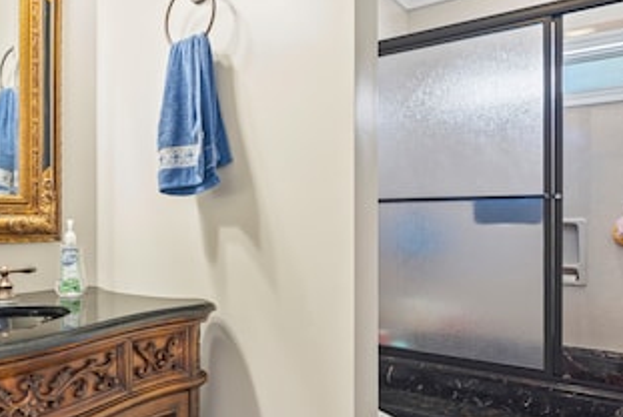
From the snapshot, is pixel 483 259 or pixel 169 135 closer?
pixel 169 135

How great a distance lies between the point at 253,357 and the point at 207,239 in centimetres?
34

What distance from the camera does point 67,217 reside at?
1534mm

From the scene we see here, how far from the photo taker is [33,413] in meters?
0.88

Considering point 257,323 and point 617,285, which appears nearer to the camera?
point 257,323

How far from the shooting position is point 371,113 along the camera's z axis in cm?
134

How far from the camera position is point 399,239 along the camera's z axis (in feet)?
11.2

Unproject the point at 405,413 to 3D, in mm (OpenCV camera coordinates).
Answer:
(431, 996, 2679)

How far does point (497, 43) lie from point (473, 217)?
937 mm

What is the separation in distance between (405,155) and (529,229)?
30.9 inches

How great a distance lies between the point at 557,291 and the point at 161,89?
7.51ft

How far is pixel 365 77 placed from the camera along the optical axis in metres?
1.30

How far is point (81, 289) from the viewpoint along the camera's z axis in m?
1.38

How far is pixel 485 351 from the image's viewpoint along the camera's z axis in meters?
3.07

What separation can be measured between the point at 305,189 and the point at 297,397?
0.51 m

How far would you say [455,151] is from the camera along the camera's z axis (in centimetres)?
322

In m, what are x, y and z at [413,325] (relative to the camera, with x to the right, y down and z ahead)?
(0.57, 0.70, 3.29)

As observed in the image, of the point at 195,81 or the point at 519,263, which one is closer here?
the point at 195,81

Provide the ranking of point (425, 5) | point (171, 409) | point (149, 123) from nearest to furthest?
point (171, 409) → point (149, 123) → point (425, 5)

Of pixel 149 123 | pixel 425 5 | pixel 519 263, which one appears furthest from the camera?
pixel 425 5

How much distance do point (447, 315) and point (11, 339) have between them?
8.90ft

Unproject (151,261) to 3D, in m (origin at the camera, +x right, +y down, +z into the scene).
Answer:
(-0.48, 0.16, 1.54)

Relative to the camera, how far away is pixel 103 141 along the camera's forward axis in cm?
163
